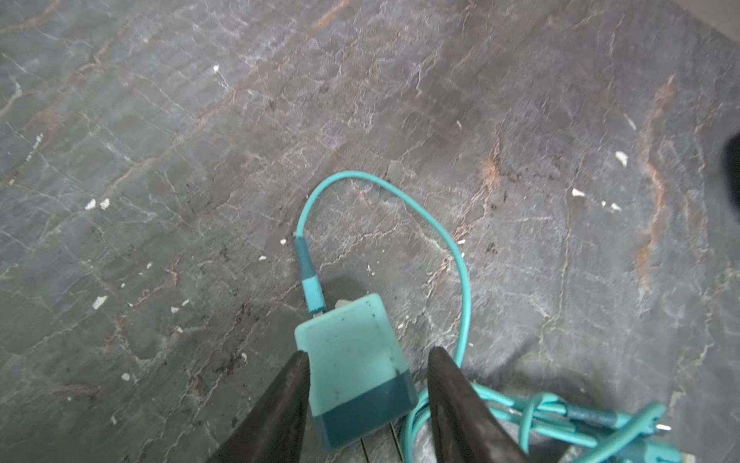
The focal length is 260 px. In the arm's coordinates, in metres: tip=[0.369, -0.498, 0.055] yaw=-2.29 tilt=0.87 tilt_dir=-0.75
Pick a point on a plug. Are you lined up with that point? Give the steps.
Plug: pixel (352, 360)
Going straight down, the gripper lands at: (366, 366)
Offset right in the image ≈ -0.006 m
Offset up in the image ≈ 0.002 m
Image right, in the arm's axes = (cos(yaw), sin(yaw)) = (cos(-2.29), sin(-2.29)) = (-0.659, -0.752)
Image up, in the arm's axes = (-sin(yaw), cos(yaw)) = (0.752, -0.659)
Move = offset right * image right + offset up * image up = -0.006 * (-0.659, -0.752) + 0.002 * (0.752, -0.659) = (0.005, 0.003) m
Goal = tip + move = (0.369, -0.498) + (0.005, 0.003) = (0.374, -0.495) m
Length of the move = sqrt(0.005^2 + 0.003^2) = 0.006 m
Lined up (within 0.02 m)? 0.006 < 0.02, so yes
